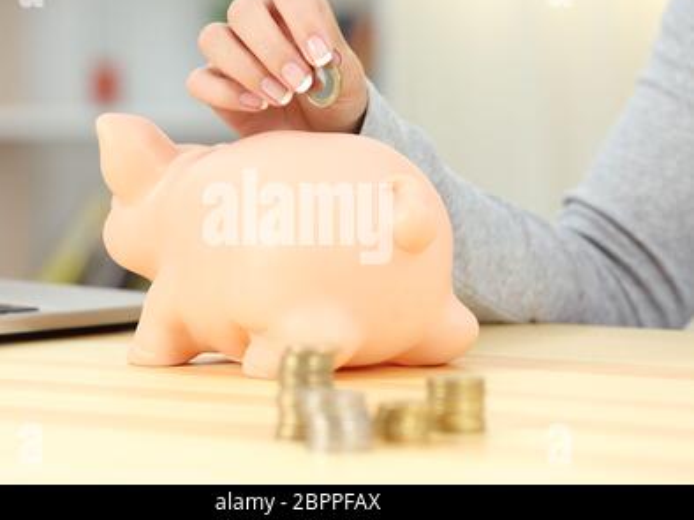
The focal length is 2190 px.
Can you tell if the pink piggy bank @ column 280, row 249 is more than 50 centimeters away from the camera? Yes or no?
Yes.
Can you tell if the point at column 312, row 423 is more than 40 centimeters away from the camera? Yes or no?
Yes.
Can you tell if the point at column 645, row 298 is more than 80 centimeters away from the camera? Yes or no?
Yes.
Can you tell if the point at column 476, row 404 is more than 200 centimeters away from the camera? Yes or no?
No.
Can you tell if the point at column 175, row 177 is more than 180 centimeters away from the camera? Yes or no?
No.
